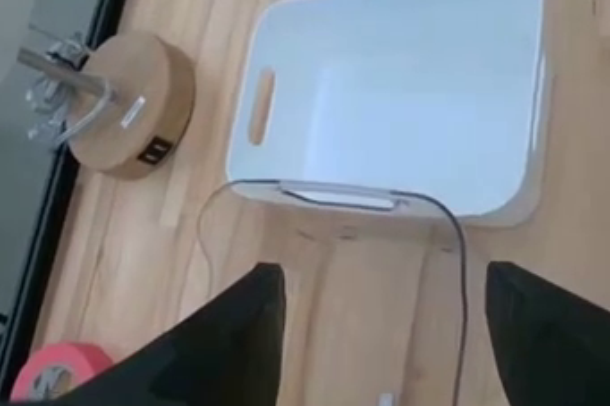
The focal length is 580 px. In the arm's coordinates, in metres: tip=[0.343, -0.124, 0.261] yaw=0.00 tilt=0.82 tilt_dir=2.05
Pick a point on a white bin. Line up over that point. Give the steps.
White bin: at (394, 97)
Spot straight below the gripper: (560, 368)
Offset right in the image ≈ -0.090 m
Offset up in the image ≈ 0.193 m
Image right, in the arm's axes = (cos(yaw), sin(yaw)) = (cos(0.00), sin(0.00)) = (1.000, 0.000)
Image up, in the arm's axes = (-sin(yaw), cos(yaw)) = (0.000, 1.000)
Move = offset right · image right + offset up · image up = -0.090 · (1.000, 0.000) + 0.193 · (0.000, 1.000) = (-0.090, 0.193) m
Target = tip + move = (0.343, -0.124) + (-0.090, 0.193) = (0.253, 0.069) m
Length of the move = √((-0.090)² + 0.193²) = 0.213 m
Lined up before moving (within 0.02 m)? 0.213 ≥ 0.02, so no
